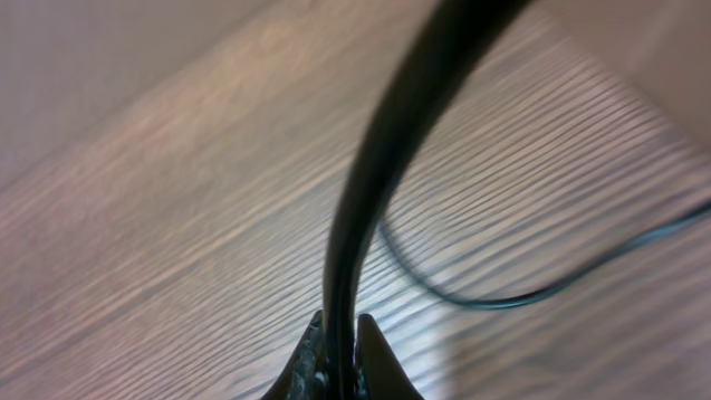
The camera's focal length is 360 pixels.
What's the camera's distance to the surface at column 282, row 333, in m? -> ~0.212 meters
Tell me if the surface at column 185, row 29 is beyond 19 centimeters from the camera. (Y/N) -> Y
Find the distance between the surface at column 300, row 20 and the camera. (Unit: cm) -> ~28.7 centimeters
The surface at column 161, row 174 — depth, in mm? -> ~277 millimeters
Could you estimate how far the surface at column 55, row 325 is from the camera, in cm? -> ~26.0 centimeters
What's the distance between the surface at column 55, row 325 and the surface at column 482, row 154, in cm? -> ~32.0 centimeters
